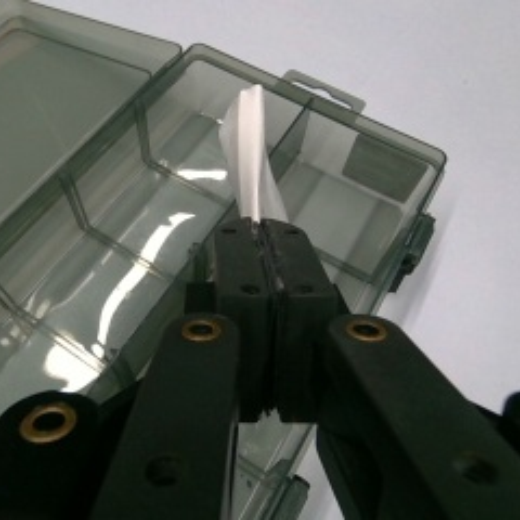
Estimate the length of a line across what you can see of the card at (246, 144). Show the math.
Physical size ≈ 3.1 cm
Endpoints: (238, 99), (261, 218)
Apparent size = √((261 - 238)² + (218 - 99)²) = 121 px
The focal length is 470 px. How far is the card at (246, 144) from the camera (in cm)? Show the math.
Distance = focal length × physical size / apparent size = 470 × 3.1 / 121 = 12.0 cm
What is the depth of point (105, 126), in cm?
20.2
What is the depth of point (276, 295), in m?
0.088
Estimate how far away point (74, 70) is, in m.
0.263
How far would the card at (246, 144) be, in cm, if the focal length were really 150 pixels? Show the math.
Distance = focal length × physical size / apparent size = 150 × 3.1 / 121 = 3.8 cm
